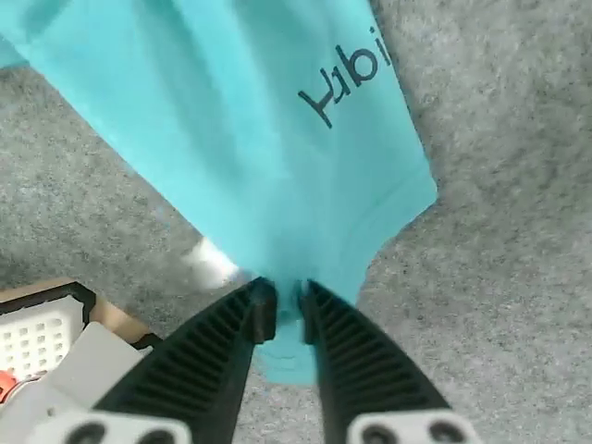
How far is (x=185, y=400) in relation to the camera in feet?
0.276

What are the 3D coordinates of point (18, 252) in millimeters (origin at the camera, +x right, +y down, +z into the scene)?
(-159, 17, 233)

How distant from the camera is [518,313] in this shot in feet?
0.816

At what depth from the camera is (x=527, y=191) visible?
21.6 centimetres

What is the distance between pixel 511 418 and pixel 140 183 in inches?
11.15

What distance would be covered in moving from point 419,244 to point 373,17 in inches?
4.63

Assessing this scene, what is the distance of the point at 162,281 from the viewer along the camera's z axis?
0.240 metres

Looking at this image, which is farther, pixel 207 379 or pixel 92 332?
pixel 92 332

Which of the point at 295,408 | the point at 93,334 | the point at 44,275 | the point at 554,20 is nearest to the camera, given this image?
the point at 554,20

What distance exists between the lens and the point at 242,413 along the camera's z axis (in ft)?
0.936

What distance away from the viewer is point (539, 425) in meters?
0.290

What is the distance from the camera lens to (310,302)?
12.1cm

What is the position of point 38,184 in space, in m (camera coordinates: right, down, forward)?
(-0.137, -0.019, 0.215)

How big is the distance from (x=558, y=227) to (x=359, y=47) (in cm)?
14.8

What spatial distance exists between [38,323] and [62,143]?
10.2cm

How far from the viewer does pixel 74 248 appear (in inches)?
9.09

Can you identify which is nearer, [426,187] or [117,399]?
[117,399]
